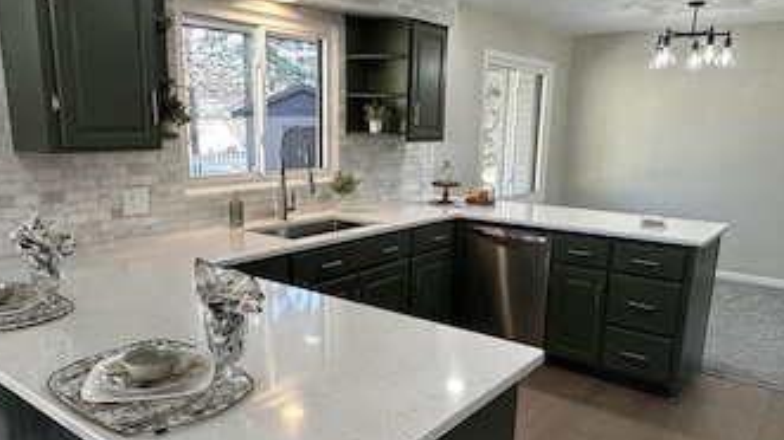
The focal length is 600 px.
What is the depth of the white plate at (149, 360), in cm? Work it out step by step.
Edge pixels: (84, 376), (213, 366)
Physical span ≈ 27.6 cm
Apparent span = √((213 − 84)² + (376 − 366)²) = 129 px
Depth = focal length × physical span ÷ apparent span = 600 × 27.6 ÷ 129 = 128.4 cm
